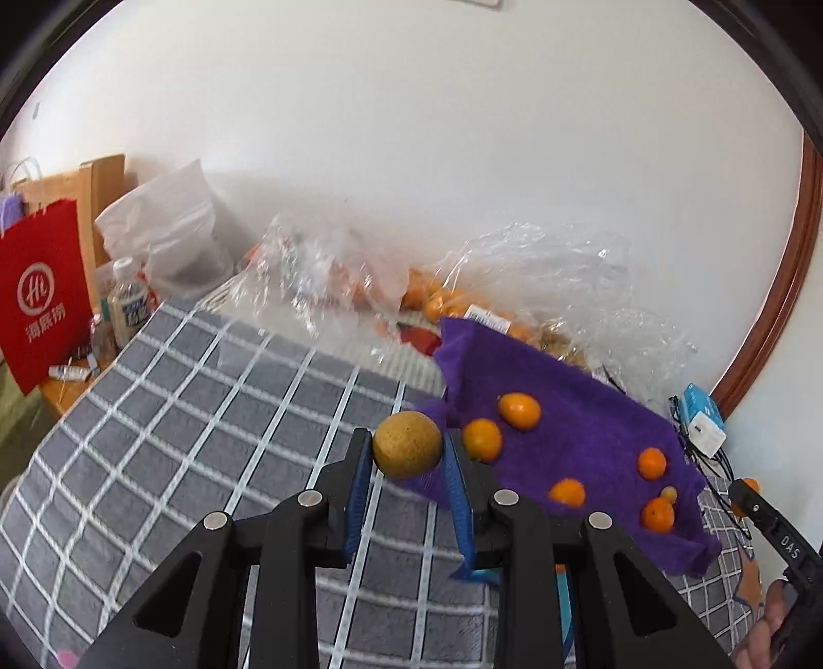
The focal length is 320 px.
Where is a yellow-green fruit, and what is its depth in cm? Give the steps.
Position in the image: (407, 442)
Edge pixels: (399, 412), (414, 475)
Size in the image = √((414 − 399)² + (475 − 412)²) = 65 px
Physical size ≈ 2.4 cm
Distance from the camera = focal length × physical size ÷ size in the image = 320 × 2.4 ÷ 65 = 11.8 cm
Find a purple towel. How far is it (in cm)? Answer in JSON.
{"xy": [590, 435], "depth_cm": 30.5}
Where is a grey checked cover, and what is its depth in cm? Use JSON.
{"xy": [212, 412], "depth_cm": 20.0}
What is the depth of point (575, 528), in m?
0.066
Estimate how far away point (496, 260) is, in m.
0.397
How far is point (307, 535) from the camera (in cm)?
6.5
